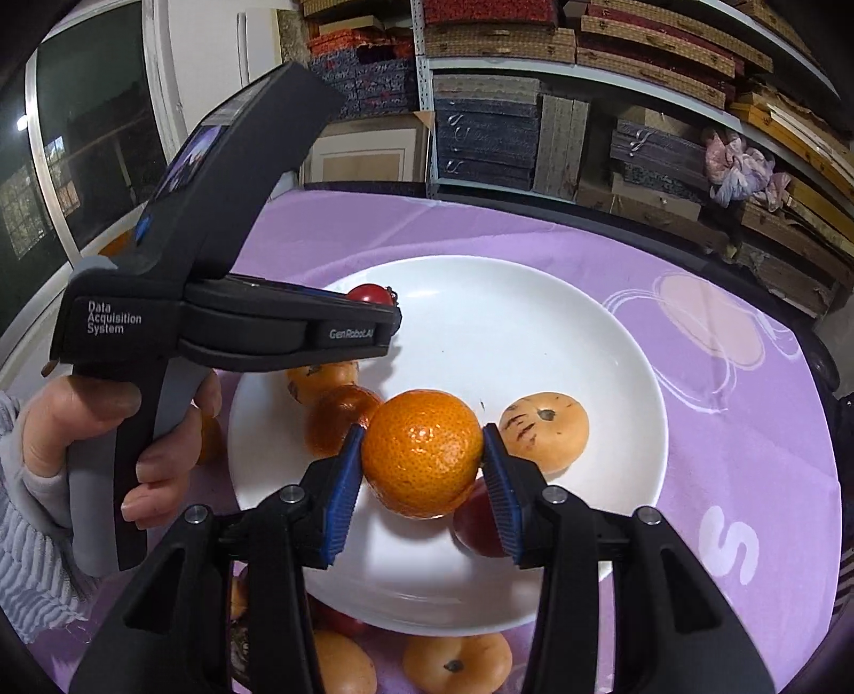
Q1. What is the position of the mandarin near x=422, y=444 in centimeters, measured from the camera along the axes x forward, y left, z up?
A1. 10.1, 0.0, -3.0

